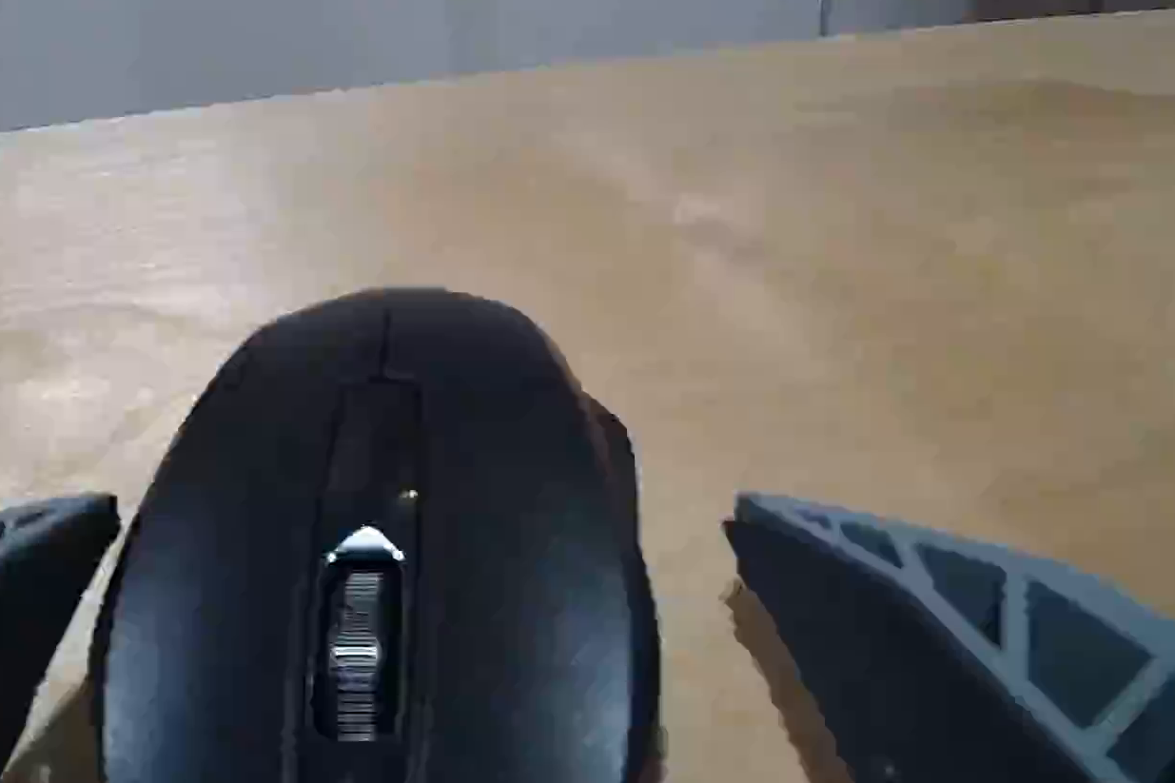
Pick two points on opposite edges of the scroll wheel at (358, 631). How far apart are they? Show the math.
Actual span ~ 1.6 cm
Edges: (354, 741), (361, 566)
Span in the image = sqrt((361 - 354)**2 + (741 - 566)**2) = 175 px
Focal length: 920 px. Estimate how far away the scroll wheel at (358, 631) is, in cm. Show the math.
Depth = focal length * actual span / span in the image = 920 * 1.6 / 175 = 8.4 cm
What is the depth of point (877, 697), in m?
0.082
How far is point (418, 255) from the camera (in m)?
0.230
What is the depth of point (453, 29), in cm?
135.3
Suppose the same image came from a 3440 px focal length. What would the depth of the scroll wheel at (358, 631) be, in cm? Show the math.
Depth = focal length * actual span / span in the image = 3440 * 1.6 / 175 = 31.5 cm
